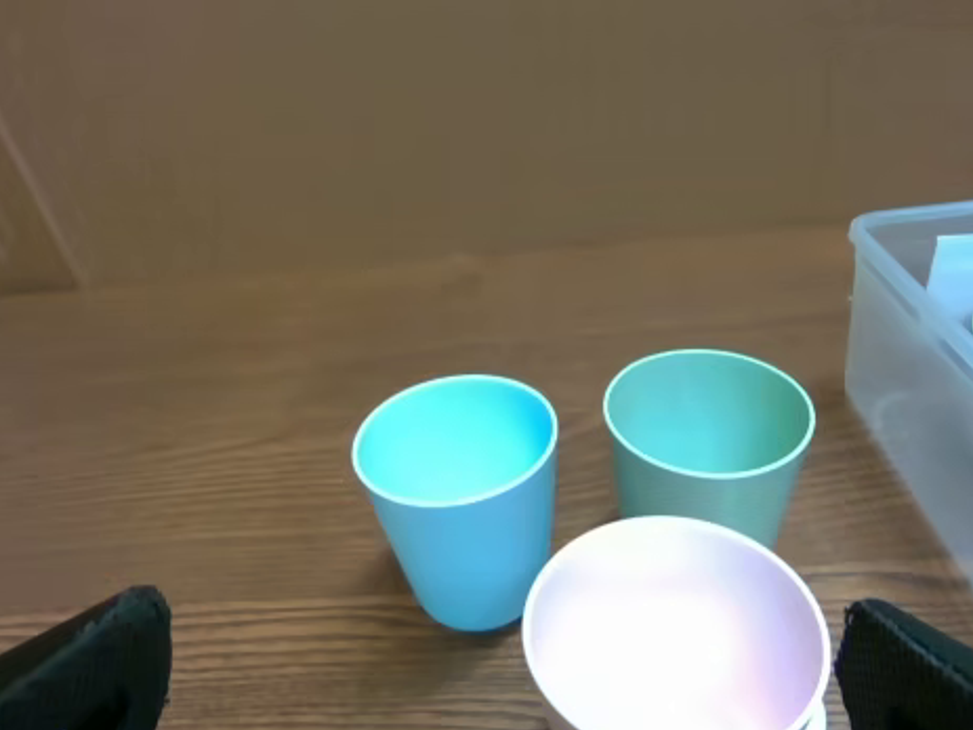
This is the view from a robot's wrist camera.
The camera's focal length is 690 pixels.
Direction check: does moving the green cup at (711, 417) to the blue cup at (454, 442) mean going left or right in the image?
left
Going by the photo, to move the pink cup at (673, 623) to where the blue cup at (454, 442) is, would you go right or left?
left
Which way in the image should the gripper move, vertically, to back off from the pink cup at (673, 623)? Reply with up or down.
up
